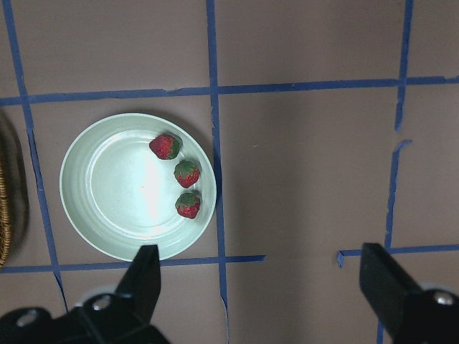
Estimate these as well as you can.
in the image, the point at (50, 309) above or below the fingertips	below
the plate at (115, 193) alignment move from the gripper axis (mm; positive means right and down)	[-176, 50]
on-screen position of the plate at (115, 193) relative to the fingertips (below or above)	above
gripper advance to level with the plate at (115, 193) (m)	0.278
